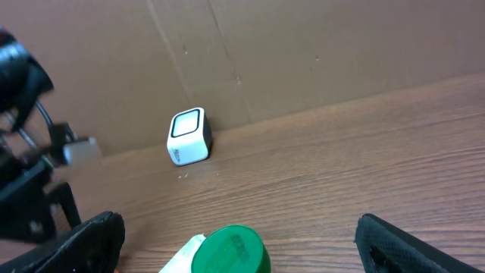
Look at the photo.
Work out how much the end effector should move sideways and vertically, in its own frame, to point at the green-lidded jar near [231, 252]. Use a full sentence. Aligning the claw with the green-lidded jar near [231, 252] in the gripper frame takes 0.008 metres left and 0.106 metres down.
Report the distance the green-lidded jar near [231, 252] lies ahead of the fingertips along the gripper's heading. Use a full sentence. Moving straight along its axis, the tool tip reaches the level of the green-lidded jar near [231, 252] after 0.076 metres.
